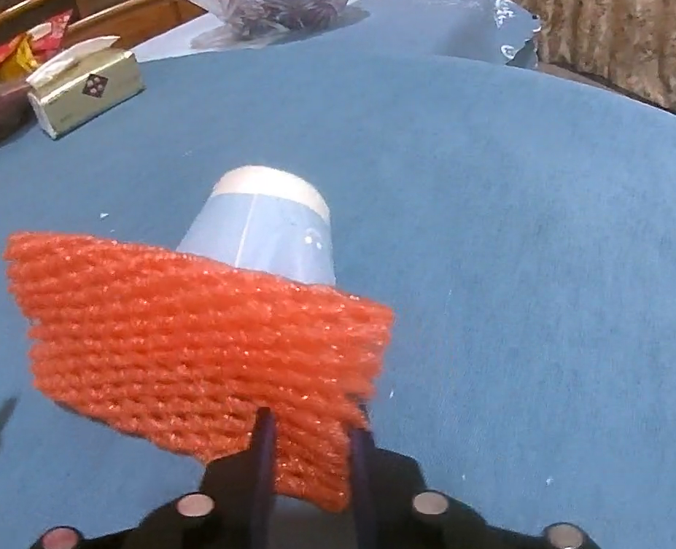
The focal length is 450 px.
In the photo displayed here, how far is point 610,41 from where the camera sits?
1.538 metres

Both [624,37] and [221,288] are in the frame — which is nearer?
[221,288]

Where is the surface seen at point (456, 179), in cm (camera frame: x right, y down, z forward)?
(6.4, -5.1, 23.3)

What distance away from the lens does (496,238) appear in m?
0.197

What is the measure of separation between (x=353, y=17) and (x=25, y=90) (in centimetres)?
45.3

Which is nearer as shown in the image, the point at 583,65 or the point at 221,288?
the point at 221,288

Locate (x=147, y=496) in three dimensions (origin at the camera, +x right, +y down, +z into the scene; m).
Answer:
(-0.062, 0.073, 0.125)

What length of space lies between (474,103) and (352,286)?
0.189m

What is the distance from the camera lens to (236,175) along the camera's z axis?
166 millimetres

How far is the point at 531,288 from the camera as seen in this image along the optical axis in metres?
0.173

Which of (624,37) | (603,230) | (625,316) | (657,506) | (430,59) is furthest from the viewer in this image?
(624,37)

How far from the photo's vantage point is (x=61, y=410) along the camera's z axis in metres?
0.153

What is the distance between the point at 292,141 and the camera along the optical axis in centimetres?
28.7

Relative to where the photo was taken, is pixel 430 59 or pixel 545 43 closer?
pixel 430 59

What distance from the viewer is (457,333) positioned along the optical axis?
161mm

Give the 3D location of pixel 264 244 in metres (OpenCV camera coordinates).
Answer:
(-0.024, -0.010, 0.147)

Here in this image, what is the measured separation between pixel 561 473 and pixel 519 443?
0.018 meters

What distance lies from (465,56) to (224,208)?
0.506 m

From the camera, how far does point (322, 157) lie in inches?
10.44

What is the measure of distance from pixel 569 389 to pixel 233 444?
0.374ft

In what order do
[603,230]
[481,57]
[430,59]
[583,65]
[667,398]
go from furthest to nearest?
[583,65]
[481,57]
[430,59]
[603,230]
[667,398]

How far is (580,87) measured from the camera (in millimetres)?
288

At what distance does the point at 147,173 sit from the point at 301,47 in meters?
0.268
